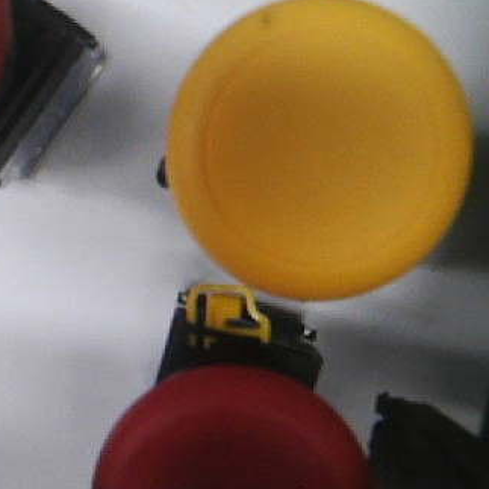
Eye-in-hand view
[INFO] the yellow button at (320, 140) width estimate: 3.7cm
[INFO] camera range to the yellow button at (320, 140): 9.2cm
